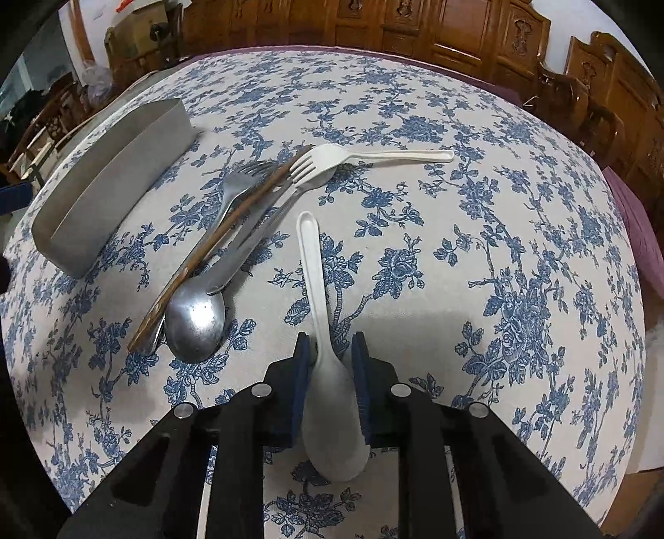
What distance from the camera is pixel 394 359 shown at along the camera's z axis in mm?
125

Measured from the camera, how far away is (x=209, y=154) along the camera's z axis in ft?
0.688

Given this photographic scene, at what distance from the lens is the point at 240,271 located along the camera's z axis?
0.150 meters

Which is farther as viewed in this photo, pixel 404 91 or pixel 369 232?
pixel 404 91

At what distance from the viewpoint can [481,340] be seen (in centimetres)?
12.7

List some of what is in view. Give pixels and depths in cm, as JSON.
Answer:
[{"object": "white spoon", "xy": [322, 315], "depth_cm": 13.3}]

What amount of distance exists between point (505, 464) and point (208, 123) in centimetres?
36.7

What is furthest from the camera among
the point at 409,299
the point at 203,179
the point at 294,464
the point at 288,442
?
the point at 203,179

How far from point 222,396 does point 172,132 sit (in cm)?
24.2

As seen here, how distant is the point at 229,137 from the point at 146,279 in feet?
0.546

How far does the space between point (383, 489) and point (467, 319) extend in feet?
0.345

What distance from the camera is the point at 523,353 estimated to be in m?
0.121

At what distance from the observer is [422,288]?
142mm

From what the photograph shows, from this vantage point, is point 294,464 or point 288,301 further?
point 288,301

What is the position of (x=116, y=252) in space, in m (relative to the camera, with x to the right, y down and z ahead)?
(-0.184, -0.023, 0.162)

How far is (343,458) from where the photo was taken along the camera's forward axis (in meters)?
0.096

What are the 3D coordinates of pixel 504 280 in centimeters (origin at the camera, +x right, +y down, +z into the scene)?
(11.8, 0.1, 14.3)

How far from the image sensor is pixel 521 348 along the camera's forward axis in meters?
0.122
